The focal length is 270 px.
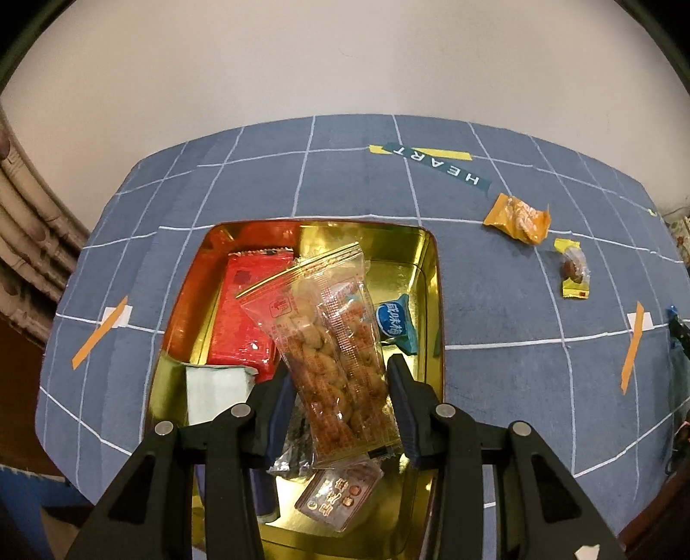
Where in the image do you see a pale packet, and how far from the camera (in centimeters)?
(216,388), 15.7 centimeters

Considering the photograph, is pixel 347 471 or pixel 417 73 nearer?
pixel 347 471

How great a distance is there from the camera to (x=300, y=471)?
0.12 meters

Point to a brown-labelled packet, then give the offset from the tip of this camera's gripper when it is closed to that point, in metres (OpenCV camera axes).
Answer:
(341,496), offset (-0.001, 0.083, -0.009)

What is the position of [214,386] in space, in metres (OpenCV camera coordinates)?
(-0.088, 0.063, 0.158)

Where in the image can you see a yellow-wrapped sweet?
[574,269]

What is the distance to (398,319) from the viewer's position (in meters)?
0.17

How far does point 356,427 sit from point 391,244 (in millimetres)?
136

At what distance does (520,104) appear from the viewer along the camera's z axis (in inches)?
11.04

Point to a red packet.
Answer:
(246,310)

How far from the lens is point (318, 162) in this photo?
0.977 ft

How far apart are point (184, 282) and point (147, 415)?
100mm

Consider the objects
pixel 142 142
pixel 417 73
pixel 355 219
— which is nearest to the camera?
pixel 355 219

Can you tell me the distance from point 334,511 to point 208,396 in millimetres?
111

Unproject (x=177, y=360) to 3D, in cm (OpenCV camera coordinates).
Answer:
(-12.2, 5.0, 16.4)

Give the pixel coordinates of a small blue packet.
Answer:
(397, 321)

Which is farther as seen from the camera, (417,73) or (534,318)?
(417,73)

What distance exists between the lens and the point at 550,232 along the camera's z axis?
0.747 ft

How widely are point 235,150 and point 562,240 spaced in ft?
1.45

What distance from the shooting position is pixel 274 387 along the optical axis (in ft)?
0.29

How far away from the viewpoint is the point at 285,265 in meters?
0.21

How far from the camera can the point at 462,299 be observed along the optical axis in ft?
0.66

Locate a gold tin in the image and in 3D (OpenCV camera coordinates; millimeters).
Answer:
(431, 276), at (59, -11, 172)
